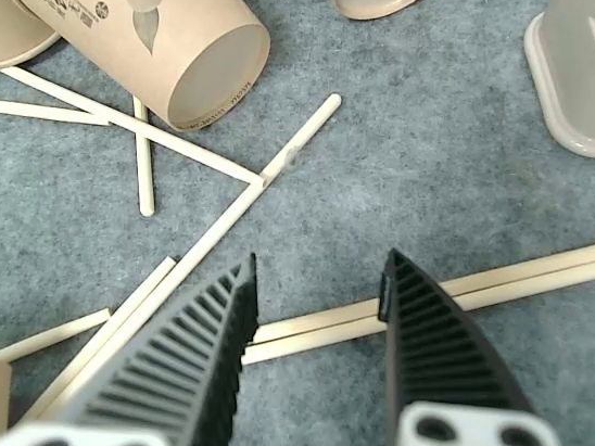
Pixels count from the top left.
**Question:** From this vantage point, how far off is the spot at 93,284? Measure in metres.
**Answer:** Around 0.192 metres.

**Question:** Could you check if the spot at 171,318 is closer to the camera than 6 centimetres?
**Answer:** No

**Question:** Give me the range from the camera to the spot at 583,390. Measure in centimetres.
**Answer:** Somewhere near 15.6 centimetres.

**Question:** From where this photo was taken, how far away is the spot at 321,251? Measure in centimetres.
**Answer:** That's 18.5 centimetres.

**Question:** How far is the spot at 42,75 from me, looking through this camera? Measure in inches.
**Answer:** Estimated at 9.2 inches.

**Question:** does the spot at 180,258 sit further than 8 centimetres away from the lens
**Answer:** Yes

